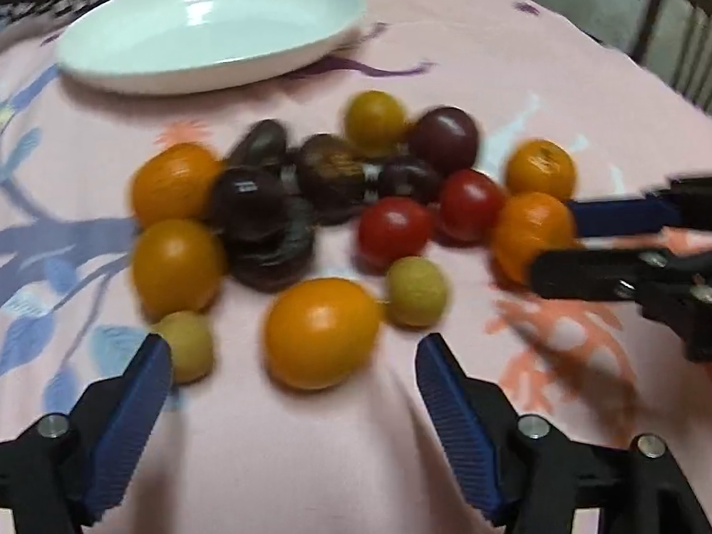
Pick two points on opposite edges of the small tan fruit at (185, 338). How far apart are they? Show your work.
Physical size ≈ 2.5 cm
Edge pixels: (175, 313), (203, 379)
Apparent size = sqrt((203 - 175)^2 + (379 - 313)^2) = 72 px
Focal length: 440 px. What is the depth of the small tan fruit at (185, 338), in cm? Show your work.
Depth = focal length * physical size / apparent size = 440 * 2.5 / 72 = 15.3 cm
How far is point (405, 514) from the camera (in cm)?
11.1
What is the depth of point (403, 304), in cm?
15.3
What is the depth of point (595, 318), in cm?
15.5
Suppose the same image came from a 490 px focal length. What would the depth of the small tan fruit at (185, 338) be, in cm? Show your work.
Depth = focal length * physical size / apparent size = 490 * 2.5 / 72 = 17.0 cm
